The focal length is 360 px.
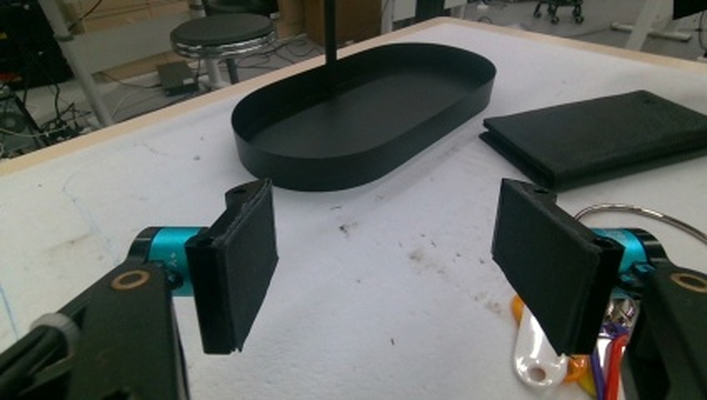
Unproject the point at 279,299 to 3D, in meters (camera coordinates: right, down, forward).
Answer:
(-0.039, 0.055, 0.196)

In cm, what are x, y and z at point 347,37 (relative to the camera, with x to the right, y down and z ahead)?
(-3.1, -113.7, 254.2)

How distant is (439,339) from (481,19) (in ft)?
10.905

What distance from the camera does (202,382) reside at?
16.2 centimetres

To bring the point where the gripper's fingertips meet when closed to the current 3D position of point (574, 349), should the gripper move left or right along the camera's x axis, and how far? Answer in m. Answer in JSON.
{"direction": "right", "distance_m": 0.035}

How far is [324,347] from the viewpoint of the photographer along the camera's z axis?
174mm

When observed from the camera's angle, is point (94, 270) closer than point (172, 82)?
Yes

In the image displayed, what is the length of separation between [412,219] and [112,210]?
214 mm

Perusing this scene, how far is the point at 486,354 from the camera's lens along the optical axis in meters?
0.170

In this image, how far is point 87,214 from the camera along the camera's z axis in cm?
25.5

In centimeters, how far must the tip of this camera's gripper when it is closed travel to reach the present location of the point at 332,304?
9.7

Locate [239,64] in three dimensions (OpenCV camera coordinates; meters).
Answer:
(-0.711, -0.848, 2.270)

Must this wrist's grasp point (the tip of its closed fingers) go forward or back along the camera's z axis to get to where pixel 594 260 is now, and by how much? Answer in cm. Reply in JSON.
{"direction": "back", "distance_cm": 4.5}

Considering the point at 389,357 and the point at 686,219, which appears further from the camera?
the point at 686,219

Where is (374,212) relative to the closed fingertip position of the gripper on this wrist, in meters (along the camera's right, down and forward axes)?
(0.005, 0.003, 0.138)

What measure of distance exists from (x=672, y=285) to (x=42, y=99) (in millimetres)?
2577

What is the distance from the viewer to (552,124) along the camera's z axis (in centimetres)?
30.8

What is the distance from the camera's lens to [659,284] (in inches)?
2.49

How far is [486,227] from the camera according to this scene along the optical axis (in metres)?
0.236

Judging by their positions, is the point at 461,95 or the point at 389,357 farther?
the point at 461,95

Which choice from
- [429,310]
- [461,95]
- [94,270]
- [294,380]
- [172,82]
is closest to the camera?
[294,380]

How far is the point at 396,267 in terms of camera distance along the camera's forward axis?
211 mm

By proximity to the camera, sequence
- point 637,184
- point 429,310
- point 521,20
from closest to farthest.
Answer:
point 429,310, point 637,184, point 521,20

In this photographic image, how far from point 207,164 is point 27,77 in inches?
98.51

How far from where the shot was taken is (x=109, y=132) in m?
0.353

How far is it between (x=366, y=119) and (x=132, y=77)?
7.741ft

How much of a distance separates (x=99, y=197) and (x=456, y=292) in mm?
263
